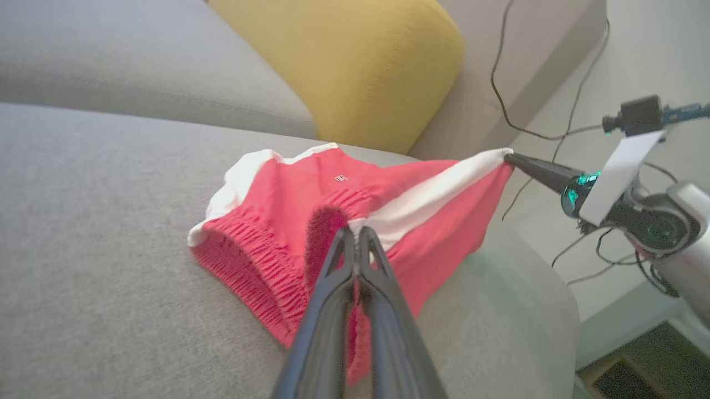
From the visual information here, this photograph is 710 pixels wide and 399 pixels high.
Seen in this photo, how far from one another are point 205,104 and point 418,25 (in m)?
0.46

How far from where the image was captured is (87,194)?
0.548ft

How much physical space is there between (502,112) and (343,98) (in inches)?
16.82

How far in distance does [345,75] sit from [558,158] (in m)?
0.69

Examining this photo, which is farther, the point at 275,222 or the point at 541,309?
the point at 541,309

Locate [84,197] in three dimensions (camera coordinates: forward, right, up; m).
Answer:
(0.164, -0.172, 0.009)

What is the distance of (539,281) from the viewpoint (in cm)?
47.3

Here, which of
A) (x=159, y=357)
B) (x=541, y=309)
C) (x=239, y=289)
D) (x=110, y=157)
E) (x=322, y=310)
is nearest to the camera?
(x=322, y=310)

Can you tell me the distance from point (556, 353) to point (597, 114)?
75.9 cm

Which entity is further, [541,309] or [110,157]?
[541,309]

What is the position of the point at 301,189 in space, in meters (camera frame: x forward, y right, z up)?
(0.192, -0.038, 0.016)

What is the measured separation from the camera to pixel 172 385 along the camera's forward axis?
4.66 inches

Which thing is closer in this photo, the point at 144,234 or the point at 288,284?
the point at 288,284

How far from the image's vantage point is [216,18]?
93.6 centimetres

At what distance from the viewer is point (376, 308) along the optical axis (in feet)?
0.24

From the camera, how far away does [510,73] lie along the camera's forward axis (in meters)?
0.70

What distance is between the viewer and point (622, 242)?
2.396 ft

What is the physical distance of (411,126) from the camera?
77.4 centimetres

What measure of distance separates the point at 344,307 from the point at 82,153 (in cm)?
24.2

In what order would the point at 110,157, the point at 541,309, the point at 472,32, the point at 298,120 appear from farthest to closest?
the point at 472,32 → the point at 298,120 → the point at 541,309 → the point at 110,157

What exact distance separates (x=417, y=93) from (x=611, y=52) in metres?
0.58

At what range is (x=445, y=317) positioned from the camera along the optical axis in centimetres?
25.2

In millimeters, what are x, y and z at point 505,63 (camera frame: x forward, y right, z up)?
(701, 393, 391)
